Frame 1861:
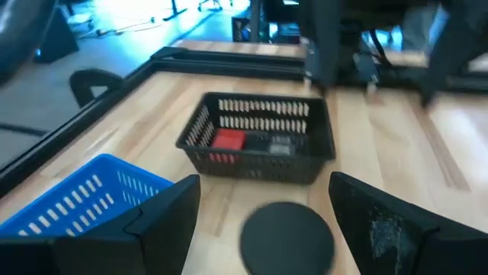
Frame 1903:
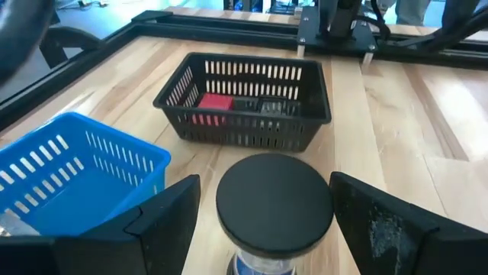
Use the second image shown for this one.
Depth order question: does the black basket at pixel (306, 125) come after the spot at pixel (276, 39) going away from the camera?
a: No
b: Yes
a
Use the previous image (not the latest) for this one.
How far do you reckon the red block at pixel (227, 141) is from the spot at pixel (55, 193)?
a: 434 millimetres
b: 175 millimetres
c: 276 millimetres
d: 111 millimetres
b
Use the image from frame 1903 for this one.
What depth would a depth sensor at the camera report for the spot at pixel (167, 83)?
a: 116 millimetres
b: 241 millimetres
b
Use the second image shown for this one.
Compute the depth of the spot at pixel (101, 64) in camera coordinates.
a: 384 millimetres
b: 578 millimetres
a
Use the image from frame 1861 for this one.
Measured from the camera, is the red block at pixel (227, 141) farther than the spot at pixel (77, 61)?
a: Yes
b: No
b
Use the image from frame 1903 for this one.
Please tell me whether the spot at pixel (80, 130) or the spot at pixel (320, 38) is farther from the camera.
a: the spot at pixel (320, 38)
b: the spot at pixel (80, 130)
a
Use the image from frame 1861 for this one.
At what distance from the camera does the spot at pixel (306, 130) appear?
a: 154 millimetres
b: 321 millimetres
b
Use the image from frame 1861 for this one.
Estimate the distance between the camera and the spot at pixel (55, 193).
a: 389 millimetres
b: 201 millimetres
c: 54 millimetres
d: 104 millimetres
b
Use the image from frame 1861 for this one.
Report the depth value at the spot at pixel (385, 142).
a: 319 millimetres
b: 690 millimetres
a
